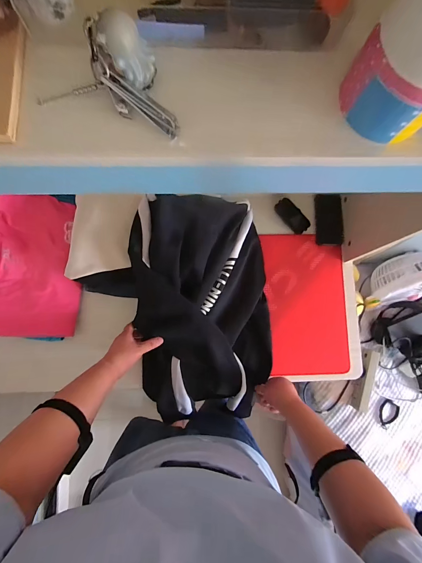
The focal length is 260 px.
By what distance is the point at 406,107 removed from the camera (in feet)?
0.78

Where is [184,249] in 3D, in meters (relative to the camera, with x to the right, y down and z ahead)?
(-0.060, -0.071, 0.603)

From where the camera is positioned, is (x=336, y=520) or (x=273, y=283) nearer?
(x=336, y=520)

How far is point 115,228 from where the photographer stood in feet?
1.99

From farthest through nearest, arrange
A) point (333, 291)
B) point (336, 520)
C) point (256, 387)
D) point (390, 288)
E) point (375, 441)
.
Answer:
point (375, 441)
point (390, 288)
point (333, 291)
point (256, 387)
point (336, 520)

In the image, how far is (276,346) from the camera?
2.384ft

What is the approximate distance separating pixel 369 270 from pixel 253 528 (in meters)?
0.93

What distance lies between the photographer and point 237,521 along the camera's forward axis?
270mm

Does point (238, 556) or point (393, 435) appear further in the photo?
point (393, 435)

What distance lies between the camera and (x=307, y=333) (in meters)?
0.74

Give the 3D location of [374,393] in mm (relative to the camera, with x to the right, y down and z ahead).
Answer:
(591, 406, 932)

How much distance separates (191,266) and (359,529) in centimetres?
54.2

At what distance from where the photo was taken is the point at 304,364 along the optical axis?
71.3cm

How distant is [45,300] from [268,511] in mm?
675

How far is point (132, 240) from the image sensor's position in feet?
1.93

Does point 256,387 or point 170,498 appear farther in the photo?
point 256,387

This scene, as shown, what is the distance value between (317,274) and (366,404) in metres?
0.54

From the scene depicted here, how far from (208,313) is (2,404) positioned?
852 millimetres

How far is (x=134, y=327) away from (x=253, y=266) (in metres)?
0.34

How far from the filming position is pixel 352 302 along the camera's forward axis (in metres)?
0.75

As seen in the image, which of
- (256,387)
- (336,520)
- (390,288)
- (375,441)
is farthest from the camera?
(375,441)

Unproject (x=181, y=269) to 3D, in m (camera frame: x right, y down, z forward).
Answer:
(-0.069, -0.025, 0.612)

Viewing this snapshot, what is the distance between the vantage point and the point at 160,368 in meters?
0.66
